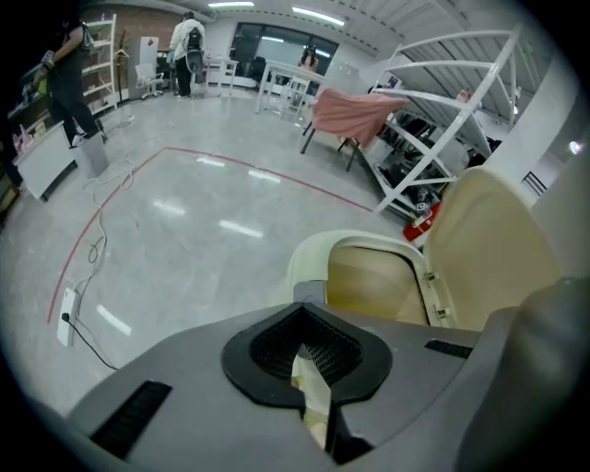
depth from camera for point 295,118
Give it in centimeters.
roughly 190.0 centimetres
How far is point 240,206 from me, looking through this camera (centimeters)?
roughly 61.0 centimetres
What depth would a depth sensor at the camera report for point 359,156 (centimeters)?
roughly 175.3 centimetres
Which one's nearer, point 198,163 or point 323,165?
point 198,163
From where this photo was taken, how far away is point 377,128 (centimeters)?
roughly 97.5 centimetres
